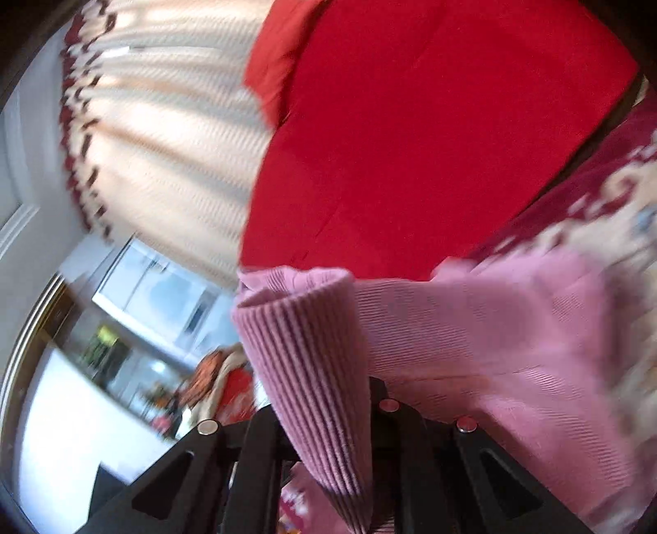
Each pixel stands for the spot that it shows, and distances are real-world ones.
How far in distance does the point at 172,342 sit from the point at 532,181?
1.553m

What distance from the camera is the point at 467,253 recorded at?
0.331m

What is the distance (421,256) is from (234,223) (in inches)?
36.39

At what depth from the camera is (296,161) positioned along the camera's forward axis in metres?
0.518

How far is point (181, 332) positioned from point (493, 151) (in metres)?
1.502

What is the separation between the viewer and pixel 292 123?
0.469 metres

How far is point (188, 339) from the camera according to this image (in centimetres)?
122.8

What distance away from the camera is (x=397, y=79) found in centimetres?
27.6

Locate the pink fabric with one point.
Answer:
(513,329)

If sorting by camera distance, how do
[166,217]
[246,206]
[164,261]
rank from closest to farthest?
[246,206] < [166,217] < [164,261]

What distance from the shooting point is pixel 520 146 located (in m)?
0.205

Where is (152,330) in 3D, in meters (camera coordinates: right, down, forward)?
(-1.021, 0.230, 1.152)

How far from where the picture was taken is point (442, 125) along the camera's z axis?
272 millimetres

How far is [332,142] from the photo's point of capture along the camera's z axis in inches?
16.82

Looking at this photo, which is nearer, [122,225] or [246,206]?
[246,206]

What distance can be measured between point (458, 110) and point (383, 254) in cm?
29.0

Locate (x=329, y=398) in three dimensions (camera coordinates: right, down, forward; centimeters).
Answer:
(-0.1, 2.6, 5.7)

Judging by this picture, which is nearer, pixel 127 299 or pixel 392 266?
pixel 392 266
